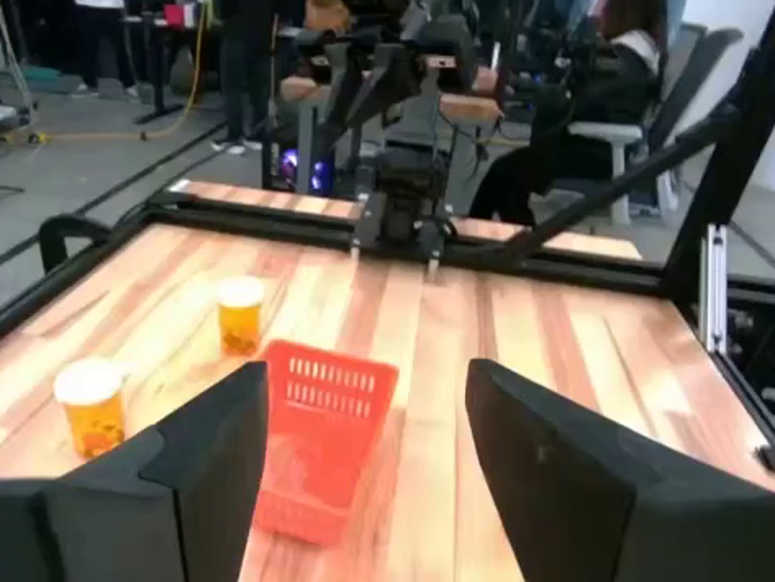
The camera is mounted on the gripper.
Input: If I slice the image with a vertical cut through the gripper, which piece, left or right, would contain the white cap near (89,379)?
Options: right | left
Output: left
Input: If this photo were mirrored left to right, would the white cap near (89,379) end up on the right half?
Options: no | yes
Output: yes
